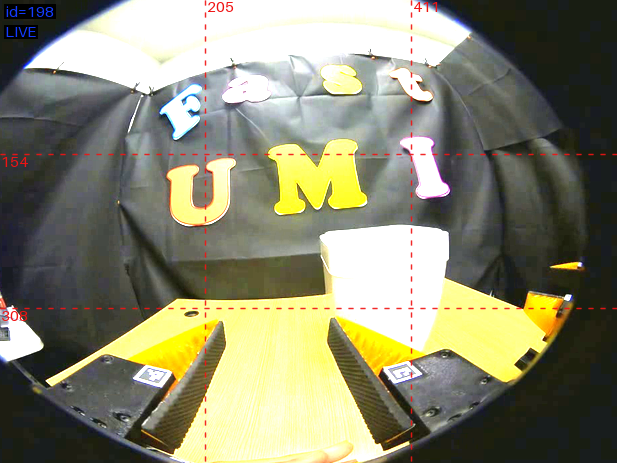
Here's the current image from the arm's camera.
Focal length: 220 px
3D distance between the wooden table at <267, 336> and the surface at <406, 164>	80 cm
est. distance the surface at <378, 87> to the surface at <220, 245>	106 cm
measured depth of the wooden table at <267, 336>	45 cm
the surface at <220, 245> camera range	71 cm
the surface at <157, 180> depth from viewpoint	66 cm
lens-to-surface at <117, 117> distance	51 cm
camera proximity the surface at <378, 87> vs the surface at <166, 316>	the surface at <166, 316>
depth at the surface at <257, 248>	72 cm
